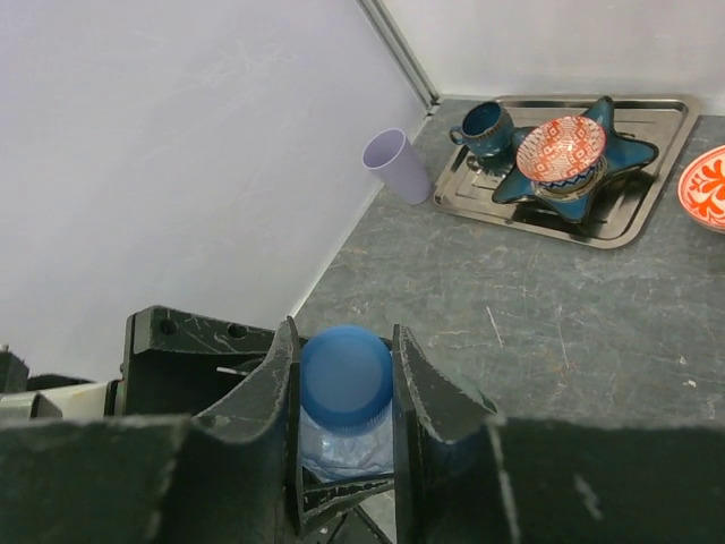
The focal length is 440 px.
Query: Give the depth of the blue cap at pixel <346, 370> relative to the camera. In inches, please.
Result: About 4.8 in
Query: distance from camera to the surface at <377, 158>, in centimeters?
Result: About 78.6 cm
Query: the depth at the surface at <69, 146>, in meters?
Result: About 0.616 m
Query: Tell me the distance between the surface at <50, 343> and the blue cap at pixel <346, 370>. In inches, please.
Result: About 29.1 in
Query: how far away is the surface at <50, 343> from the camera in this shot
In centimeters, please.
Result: About 68.0 cm
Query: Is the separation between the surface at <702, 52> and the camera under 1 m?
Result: Yes
